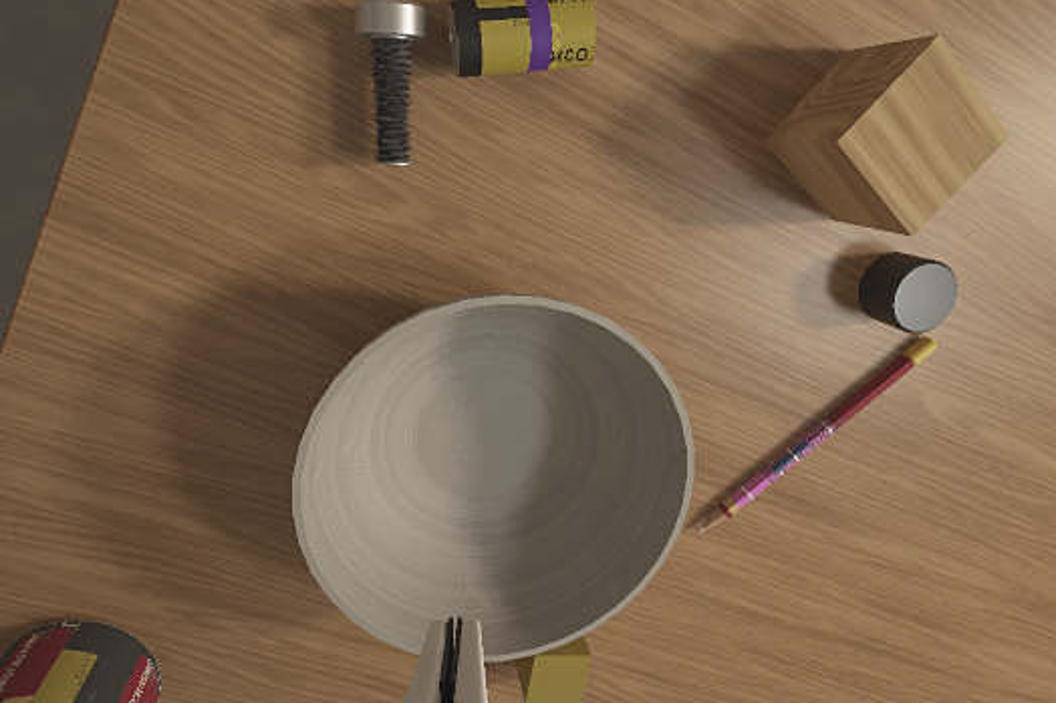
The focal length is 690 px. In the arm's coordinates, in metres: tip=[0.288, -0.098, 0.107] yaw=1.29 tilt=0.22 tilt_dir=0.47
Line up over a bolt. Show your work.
Bolt: at (389, 67)
Where the gripper would land: (422, 404)
Offset right in the image ≈ -0.007 m
Offset up in the image ≈ 0.134 m
Image right, in the arm's axes = (cos(yaw), sin(yaw)) = (cos(1.29), sin(1.29)) = (0.277, 0.961)
Image up, in the arm's axes = (-sin(yaw), cos(yaw)) = (-0.961, 0.277)
Move = offset right * image right + offset up * image up = -0.007 * (0.277, 0.961) + 0.134 * (-0.961, 0.277) = (-0.131, 0.030) m
New position = tip + move = (0.288, -0.098) + (-0.131, 0.030) = (0.157, -0.068) m
Distance to move = sqrt((-0.131)^2 + 0.030^2) = 0.134 m
Lined up to begin with (within 0.02 m)? 0.134 >= 0.02, so no
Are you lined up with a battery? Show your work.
Battery: at (520, 33)
Where the gripper would land: (422, 404)
Offset right in the image ≈ 0.039 m
Offset up in the image ≈ 0.146 m
Image right, in the arm's axes = (cos(yaw), sin(yaw)) = (cos(1.29), sin(1.29)) = (0.277, 0.961)
Image up, in the arm's axes = (-sin(yaw), cos(yaw)) = (-0.961, 0.277)
Move = offset right * image right + offset up * image up = 0.039 * (0.277, 0.961) + 0.146 * (-0.961, 0.277) = (-0.130, 0.078) m
New position = tip + move = (0.288, -0.098) + (-0.130, 0.078) = (0.158, -0.020) m
Distance to move = sqrt((-0.130)^2 + 0.078^2) = 0.152 m
Lined up (within 0.02 m)? 0.152 >= 0.02, so no
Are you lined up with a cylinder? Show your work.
Cylinder: at (907, 293)
Where the gripper would land: (422, 404)
Offset right in the image ≈ 0.210 m
Offset up in the image ≈ 0.043 m
Image right, in the arm's axes = (cos(yaw), sin(yaw)) = (cos(1.29), sin(1.29)) = (0.277, 0.961)
Image up, in the arm's axes = (-sin(yaw), cos(yaw)) = (-0.961, 0.277)
Move = offset right * image right + offset up * image up = 0.210 * (0.277, 0.961) + 0.043 * (-0.961, 0.277) = (0.017, 0.214) m
New position = tip + move = (0.288, -0.098) + (0.017, 0.214) = (0.305, 0.116) m
Distance to move = sqrt(0.017^2 + 0.214^2) = 0.215 m
Lined up (within 0.02 m)? 0.215 >= 0.02, so no
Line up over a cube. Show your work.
Cube: at (555, 673)
Where the gripper would land: (422, 404)
Offset right in the image ≈ 0.054 m
Offset up in the image ≈ -0.129 m
Image right, in the arm's axes = (cos(yaw), sin(yaw)) = (cos(1.29), sin(1.29)) = (0.277, 0.961)
Image up, in the arm's axes = (-sin(yaw), cos(yaw)) = (-0.961, 0.277)
Move = offset right * image right + offset up * image up = 0.054 * (0.277, 0.961) + (-0.129) * (-0.961, 0.277) = (0.139, 0.016) m
New position = tip + move = (0.288, -0.098) + (0.139, 0.016) = (0.427, -0.082) m
Distance to move = sqrt(0.139^2 + 0.016^2) = 0.140 m
Lined up to begin with (within 0.02 m)? 0.140 >= 0.02, so no
